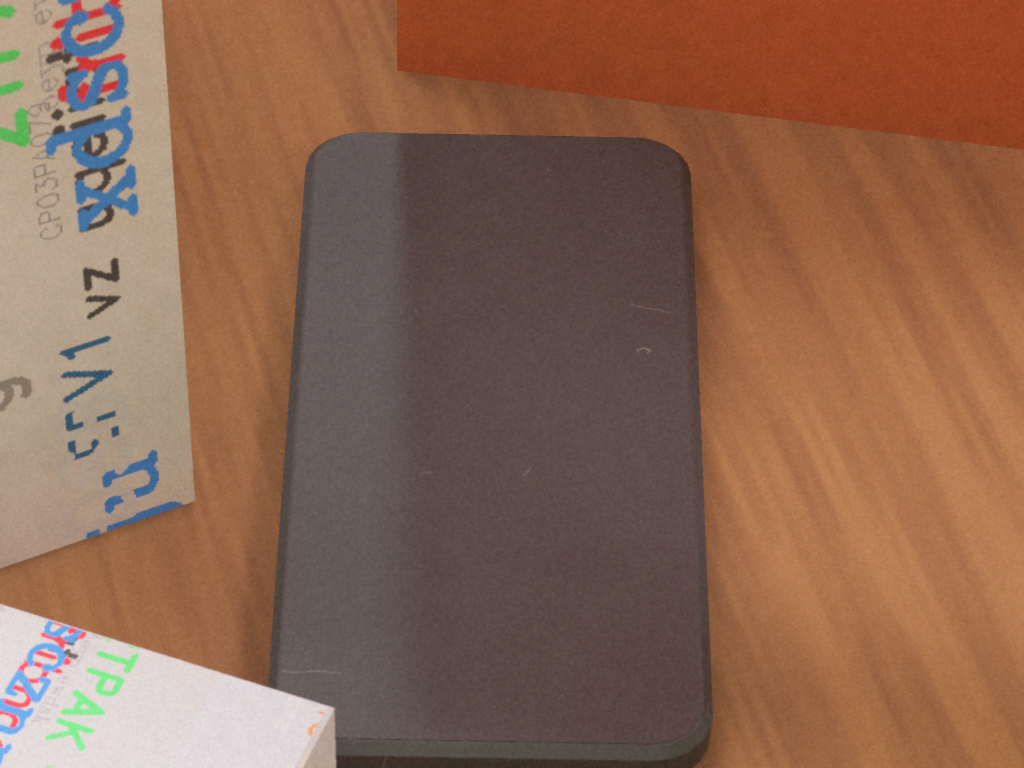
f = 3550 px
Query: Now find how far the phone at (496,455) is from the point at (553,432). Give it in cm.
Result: 1.1 centimetres
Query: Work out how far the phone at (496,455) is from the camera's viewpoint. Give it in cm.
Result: 58.8 centimetres
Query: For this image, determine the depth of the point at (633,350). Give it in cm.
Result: 60.6 centimetres
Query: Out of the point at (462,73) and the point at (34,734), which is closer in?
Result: the point at (34,734)
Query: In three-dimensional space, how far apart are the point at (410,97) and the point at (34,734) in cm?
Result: 18.4 centimetres
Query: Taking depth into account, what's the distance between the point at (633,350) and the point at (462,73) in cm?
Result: 8.6 centimetres
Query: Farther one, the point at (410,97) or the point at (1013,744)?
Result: the point at (410,97)
